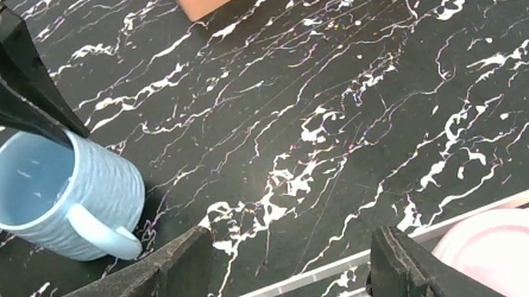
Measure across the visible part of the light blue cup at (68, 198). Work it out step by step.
True span: about 9.3 cm
Edge pixels: (47, 249), (92, 143)
Apparent span = sqrt((92 - 47)^2 + (249 - 143)^2) = 115 px
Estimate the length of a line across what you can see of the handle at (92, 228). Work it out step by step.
True span: about 6.3 cm
Edge pixels: (66, 214), (139, 253)
Apparent span = sqrt((139 - 66)^2 + (253 - 214)^2) = 83 px
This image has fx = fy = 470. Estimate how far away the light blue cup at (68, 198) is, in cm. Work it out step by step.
Depth = focal length * true span / apparent span = 470 * 9.3 / 115 = 38.0 cm
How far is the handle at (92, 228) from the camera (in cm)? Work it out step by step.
Depth = focal length * true span / apparent span = 470 * 6.3 / 83 = 35.7 cm
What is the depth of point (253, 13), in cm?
54.5
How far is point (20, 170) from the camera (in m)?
0.392
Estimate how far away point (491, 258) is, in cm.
22.1
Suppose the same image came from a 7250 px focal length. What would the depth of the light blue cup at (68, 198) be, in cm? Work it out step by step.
Depth = focal length * true span / apparent span = 7250 * 9.3 / 115 = 586.3 cm
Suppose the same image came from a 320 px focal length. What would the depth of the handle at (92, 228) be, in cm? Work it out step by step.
Depth = focal length * true span / apparent span = 320 * 6.3 / 83 = 24.3 cm
